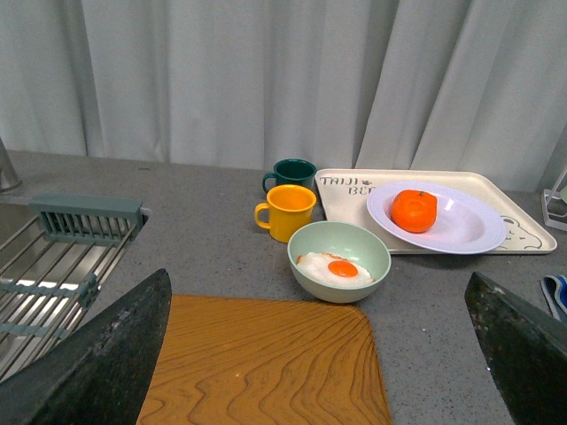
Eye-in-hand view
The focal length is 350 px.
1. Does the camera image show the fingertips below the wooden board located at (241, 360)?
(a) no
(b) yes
(a) no
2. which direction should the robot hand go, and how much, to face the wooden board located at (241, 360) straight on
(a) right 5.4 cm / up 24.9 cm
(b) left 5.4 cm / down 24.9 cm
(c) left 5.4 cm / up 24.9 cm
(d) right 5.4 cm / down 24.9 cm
(b) left 5.4 cm / down 24.9 cm
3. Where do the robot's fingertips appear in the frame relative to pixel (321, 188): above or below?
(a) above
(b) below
(b) below
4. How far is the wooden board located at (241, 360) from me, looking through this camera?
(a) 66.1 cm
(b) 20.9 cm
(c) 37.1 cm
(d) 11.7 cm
(c) 37.1 cm
